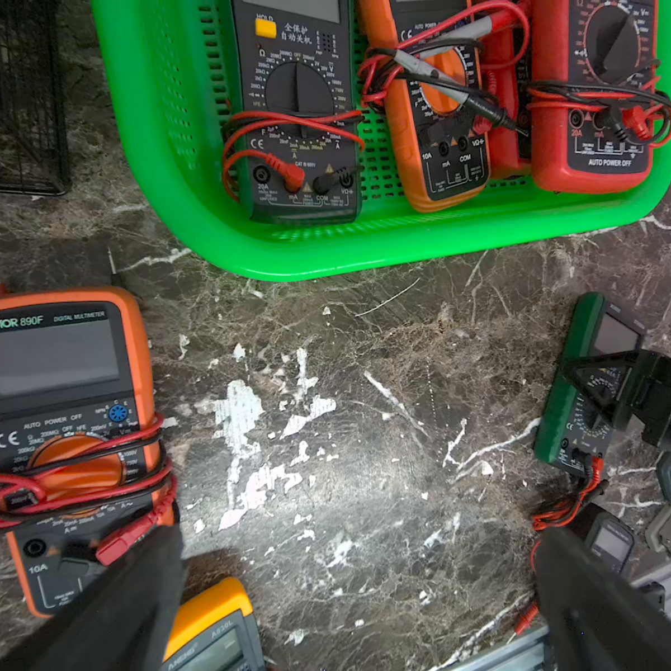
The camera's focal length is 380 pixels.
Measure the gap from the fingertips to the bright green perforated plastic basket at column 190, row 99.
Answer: 10.2 in
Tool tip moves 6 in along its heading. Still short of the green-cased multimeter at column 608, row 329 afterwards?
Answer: yes
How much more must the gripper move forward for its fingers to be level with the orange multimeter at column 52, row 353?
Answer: 4.3 in
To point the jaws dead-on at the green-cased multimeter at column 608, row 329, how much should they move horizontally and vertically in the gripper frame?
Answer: right: 9.9 in and down: 3.1 in
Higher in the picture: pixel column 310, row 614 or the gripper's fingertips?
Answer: the gripper's fingertips
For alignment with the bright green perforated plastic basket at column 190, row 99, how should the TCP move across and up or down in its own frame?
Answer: left: 4.2 in and up: 4.1 in
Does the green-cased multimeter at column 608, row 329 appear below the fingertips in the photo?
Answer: no
